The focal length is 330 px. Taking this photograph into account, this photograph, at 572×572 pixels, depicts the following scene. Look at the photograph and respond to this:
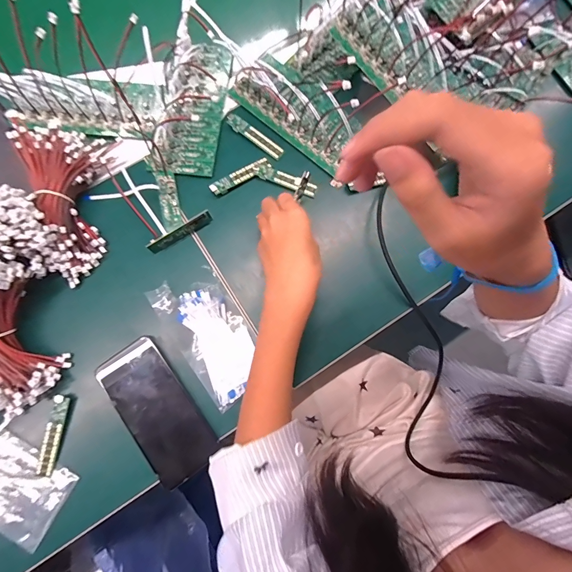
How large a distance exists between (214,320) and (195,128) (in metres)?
0.25

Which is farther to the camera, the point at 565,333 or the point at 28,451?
the point at 28,451

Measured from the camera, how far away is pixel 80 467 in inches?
13.91

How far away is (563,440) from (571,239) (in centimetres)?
133.7

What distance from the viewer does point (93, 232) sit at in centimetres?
39.8

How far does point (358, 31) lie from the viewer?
0.39 meters

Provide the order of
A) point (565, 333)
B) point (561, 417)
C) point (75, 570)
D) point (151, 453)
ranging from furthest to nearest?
point (75, 570), point (151, 453), point (565, 333), point (561, 417)

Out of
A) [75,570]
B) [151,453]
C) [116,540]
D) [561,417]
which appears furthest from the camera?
[75,570]

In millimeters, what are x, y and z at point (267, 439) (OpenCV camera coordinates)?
(-16, 138, 296)

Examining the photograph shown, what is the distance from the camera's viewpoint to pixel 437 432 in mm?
435

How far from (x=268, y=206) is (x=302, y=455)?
252 mm

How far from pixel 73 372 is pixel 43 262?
0.13 m

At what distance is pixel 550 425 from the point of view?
234 mm

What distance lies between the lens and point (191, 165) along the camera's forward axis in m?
0.42

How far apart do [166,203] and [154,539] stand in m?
0.55

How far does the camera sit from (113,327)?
1.281ft

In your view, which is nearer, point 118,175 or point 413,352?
point 118,175

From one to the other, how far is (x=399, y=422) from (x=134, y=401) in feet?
1.13

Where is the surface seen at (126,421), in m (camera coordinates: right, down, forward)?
(-0.173, 0.147, 0.355)

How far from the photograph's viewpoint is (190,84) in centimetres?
44.3

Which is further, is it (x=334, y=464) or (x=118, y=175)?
(x=118, y=175)

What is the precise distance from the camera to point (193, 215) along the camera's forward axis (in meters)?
0.41

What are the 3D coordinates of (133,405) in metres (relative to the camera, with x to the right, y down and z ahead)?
(-0.167, 0.132, 0.359)
